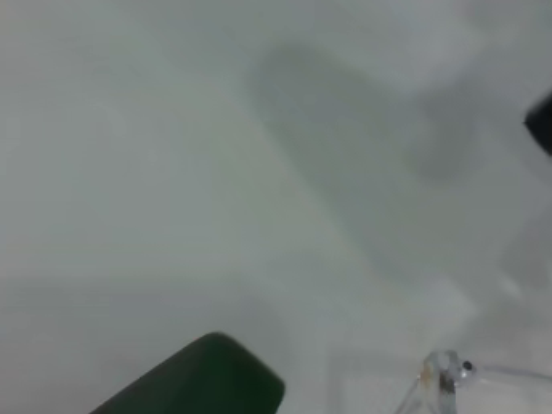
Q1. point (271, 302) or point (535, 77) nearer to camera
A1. Point (271, 302)

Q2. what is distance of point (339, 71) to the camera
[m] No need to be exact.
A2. 0.37m

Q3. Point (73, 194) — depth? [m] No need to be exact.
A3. 0.28m

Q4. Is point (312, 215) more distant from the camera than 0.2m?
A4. Yes

